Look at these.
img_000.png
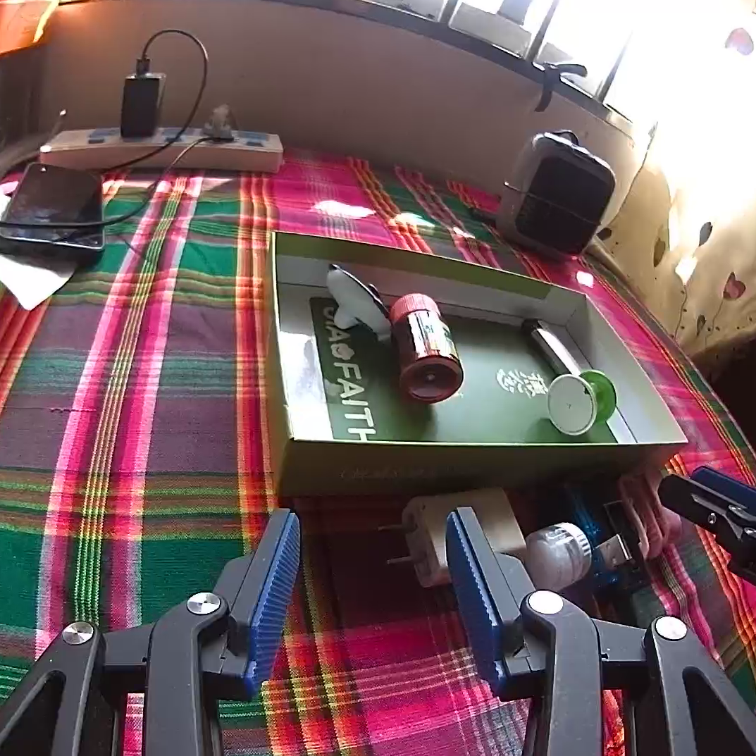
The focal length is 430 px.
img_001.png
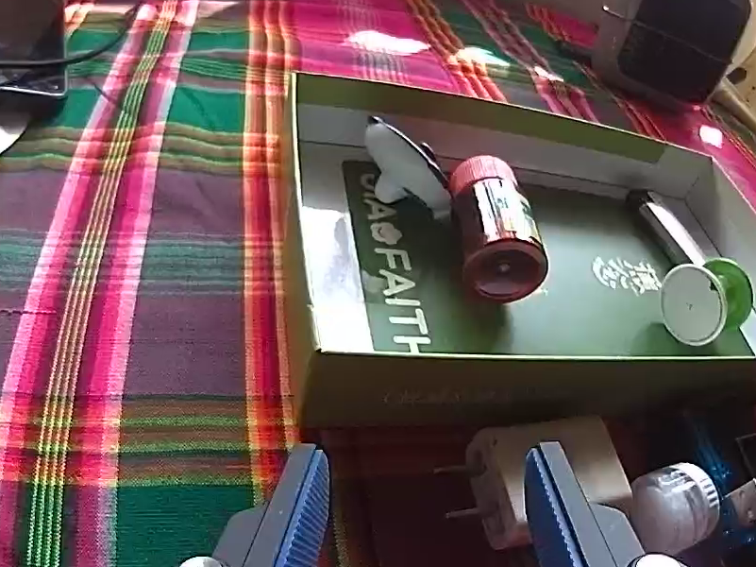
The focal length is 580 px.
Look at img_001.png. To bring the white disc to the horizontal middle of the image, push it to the left.
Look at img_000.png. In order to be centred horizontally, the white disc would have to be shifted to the left.
